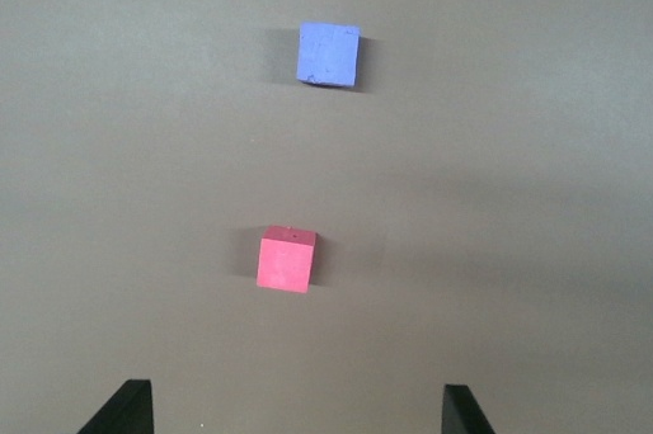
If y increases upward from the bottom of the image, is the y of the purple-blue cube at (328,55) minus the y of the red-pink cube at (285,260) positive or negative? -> positive
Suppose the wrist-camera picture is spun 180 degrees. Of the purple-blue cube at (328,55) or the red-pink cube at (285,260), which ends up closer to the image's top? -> the red-pink cube
